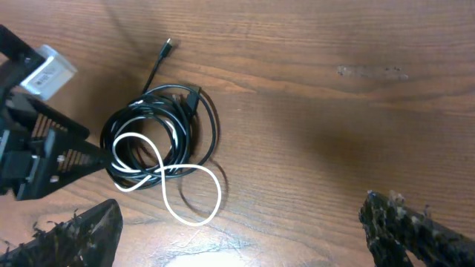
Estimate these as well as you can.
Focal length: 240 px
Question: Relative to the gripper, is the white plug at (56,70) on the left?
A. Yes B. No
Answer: A.

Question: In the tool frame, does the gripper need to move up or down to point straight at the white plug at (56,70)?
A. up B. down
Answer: A.

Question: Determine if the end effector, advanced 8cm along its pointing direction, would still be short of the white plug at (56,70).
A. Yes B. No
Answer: A.

